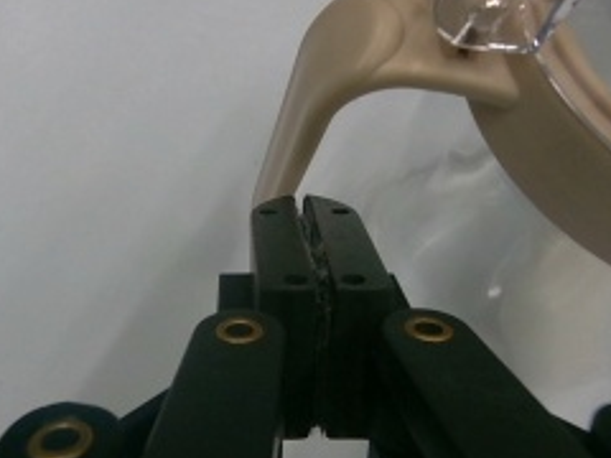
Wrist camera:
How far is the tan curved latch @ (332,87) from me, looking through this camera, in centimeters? ~10.1 centimeters
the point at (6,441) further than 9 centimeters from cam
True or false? false
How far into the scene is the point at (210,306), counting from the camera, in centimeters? ~15.2 centimeters
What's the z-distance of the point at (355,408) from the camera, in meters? ~0.085 meters
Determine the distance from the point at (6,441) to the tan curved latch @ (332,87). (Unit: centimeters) ~7.5 centimeters
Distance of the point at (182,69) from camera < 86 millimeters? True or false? false
